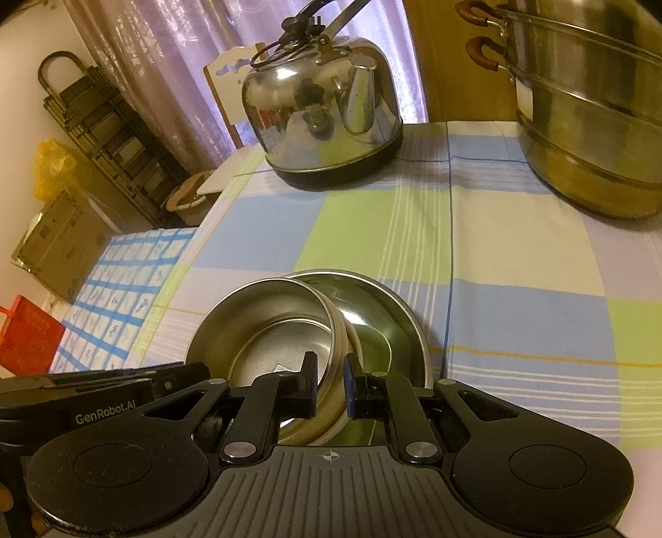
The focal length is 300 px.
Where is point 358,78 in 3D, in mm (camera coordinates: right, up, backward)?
(29, 210, -259)

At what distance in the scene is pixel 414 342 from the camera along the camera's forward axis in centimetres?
23.6

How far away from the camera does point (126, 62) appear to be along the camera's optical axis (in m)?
1.210

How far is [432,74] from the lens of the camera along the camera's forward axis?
0.406m

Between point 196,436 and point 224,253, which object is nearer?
point 196,436

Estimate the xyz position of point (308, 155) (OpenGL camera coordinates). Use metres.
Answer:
(-0.030, 0.181, -0.398)

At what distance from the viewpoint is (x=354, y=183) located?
42.6cm

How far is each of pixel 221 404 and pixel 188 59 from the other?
1.794 meters

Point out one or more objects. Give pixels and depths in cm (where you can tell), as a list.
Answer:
- steamer pot (587, 111)
- bowls (281, 326): 22.1 cm

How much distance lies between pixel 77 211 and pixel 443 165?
61.79 inches

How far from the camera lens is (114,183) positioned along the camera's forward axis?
1.534 metres

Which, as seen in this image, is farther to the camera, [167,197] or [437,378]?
[167,197]

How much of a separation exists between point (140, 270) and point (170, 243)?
161 millimetres

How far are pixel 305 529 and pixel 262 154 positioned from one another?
0.633m

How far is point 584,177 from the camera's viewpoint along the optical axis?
0.787 ft

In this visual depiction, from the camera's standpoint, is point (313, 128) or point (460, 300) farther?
point (313, 128)

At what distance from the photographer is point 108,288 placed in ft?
3.395

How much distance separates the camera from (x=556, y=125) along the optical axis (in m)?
0.234
